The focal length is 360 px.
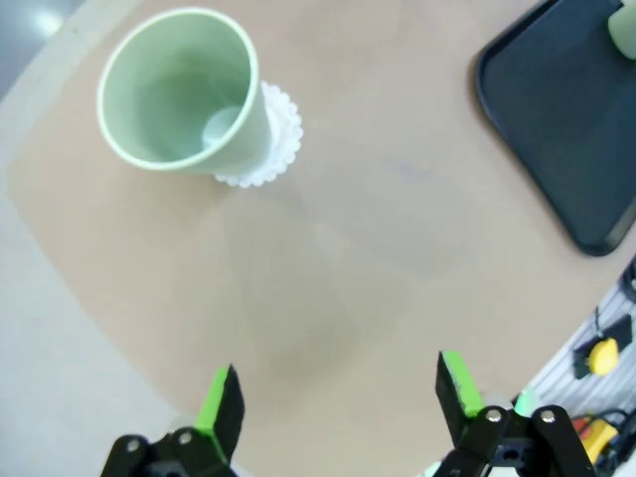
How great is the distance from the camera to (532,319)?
1.083ft

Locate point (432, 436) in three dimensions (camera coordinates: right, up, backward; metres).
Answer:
(0.125, -0.209, -0.341)

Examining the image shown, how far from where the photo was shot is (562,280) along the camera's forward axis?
1.072ft

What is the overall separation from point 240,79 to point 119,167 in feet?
0.553

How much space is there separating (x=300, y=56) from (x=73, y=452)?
26.91 inches

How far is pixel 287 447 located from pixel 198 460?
30.4 centimetres

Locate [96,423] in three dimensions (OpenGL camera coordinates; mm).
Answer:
(-319, -260, -408)

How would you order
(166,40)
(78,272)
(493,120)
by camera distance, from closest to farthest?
1. (166,40)
2. (493,120)
3. (78,272)

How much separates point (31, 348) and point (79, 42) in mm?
401

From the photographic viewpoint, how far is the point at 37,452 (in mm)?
462

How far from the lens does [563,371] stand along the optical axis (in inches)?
19.03

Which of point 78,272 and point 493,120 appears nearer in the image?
point 493,120

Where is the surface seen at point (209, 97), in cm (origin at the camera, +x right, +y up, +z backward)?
(-9.0, 12.1, -27.5)

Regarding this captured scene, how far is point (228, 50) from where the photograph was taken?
0.622ft

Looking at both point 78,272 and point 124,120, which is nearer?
point 124,120

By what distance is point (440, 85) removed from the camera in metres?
0.311

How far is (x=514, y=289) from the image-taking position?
327 millimetres

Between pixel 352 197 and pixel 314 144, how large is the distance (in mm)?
58

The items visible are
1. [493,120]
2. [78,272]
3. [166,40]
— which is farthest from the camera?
[78,272]

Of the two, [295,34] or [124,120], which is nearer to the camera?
[124,120]

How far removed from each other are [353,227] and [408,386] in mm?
169

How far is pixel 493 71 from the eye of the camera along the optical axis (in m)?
0.306

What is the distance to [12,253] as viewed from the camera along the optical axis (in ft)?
1.079
